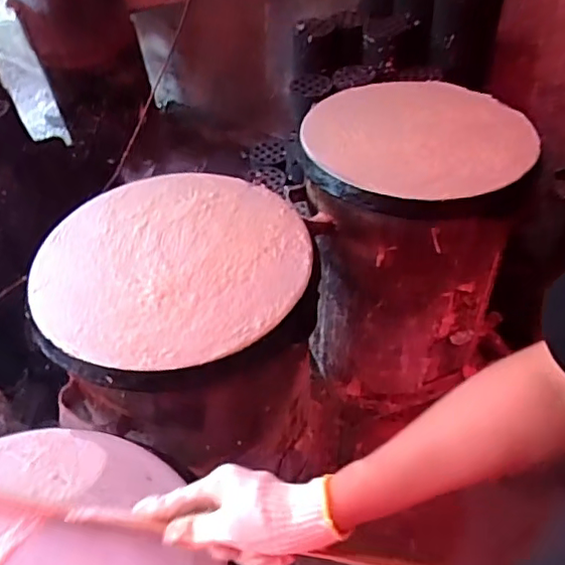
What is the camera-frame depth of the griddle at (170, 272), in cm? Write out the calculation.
Opposite edges: (27, 276), (312, 276)
Physical span across the line of sight ≈ 39.0 cm
Span in pixels = 312 − 27 = 285 px
Focal length ≈ 580 px
Distance from the camera = focal length × physical span ÷ span in pixels = 580 × 39.0 ÷ 285 = 79.4 cm
